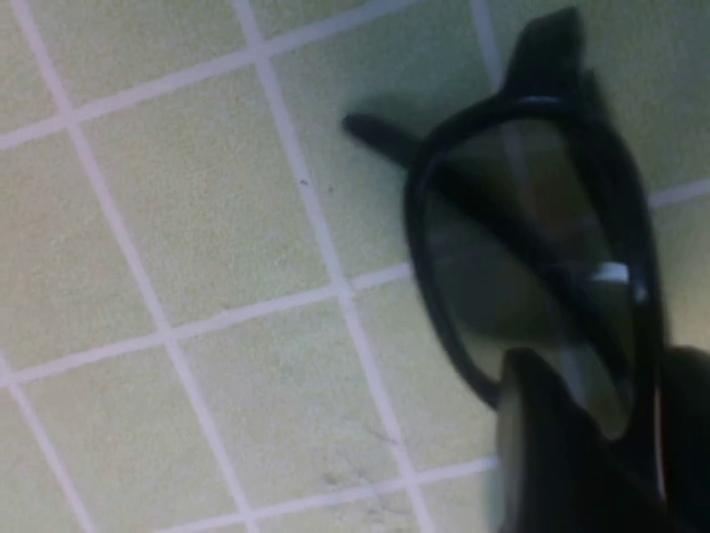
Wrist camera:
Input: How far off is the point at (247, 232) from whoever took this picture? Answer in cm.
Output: About 14.1cm
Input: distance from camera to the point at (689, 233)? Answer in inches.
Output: About 5.2in
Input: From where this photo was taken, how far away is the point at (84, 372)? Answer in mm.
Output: About 153mm
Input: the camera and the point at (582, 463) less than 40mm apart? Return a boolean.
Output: False
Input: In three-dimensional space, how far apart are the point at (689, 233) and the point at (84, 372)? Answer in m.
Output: About 0.131m
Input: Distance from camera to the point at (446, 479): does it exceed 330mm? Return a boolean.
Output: False
